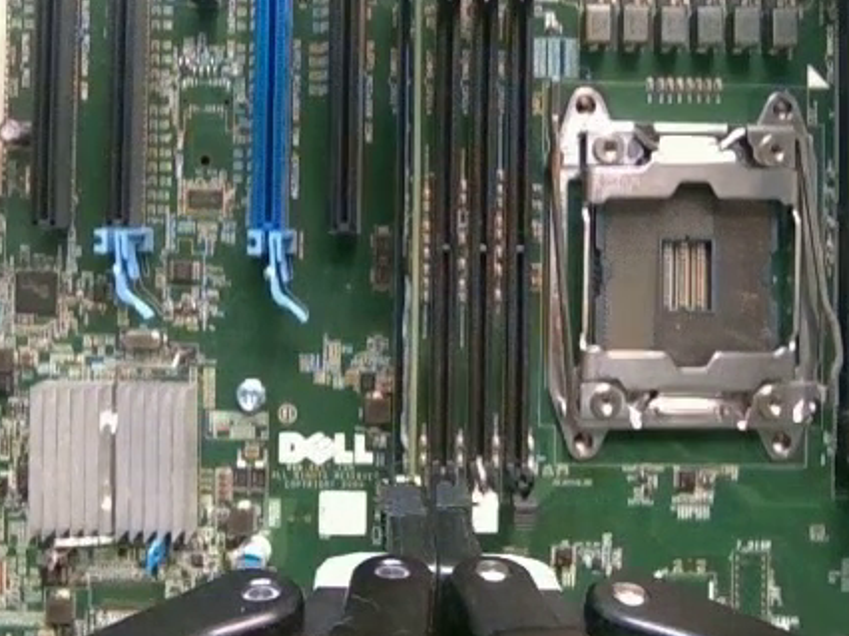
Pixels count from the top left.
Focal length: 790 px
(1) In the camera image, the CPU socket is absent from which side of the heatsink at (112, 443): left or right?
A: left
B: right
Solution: A
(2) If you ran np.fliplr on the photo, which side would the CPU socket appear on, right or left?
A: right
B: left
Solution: B
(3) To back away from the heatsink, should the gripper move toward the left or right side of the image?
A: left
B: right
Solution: B
